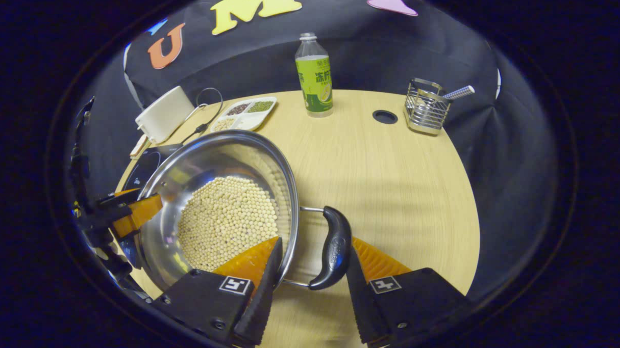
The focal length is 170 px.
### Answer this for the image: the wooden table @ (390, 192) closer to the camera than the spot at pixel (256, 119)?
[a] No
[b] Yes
[b] Yes

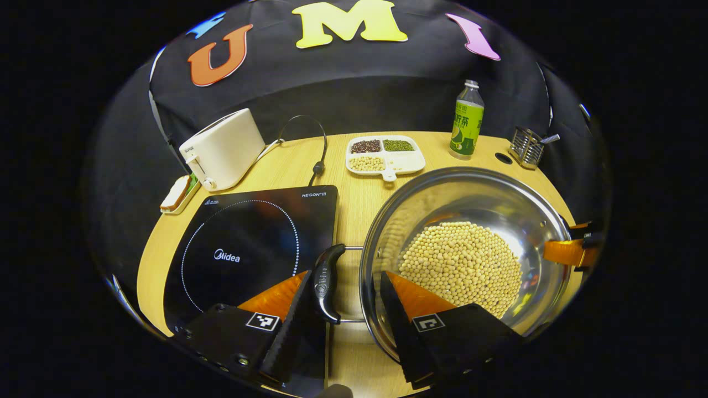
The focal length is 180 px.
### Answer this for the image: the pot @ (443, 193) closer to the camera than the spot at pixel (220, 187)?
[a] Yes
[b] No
[a] Yes

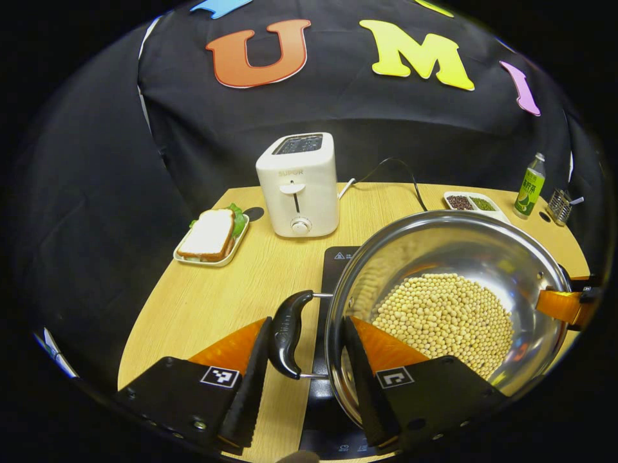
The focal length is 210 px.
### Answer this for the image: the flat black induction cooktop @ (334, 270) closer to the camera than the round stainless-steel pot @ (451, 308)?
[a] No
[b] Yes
[a] No

